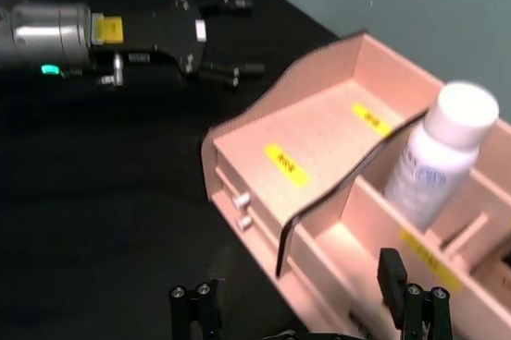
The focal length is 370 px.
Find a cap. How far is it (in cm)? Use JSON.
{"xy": [463, 115], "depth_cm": 20.1}
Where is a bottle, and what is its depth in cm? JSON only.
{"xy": [441, 152], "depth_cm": 21.9}
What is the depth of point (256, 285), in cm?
31.5
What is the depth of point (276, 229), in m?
0.286
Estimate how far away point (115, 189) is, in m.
0.371
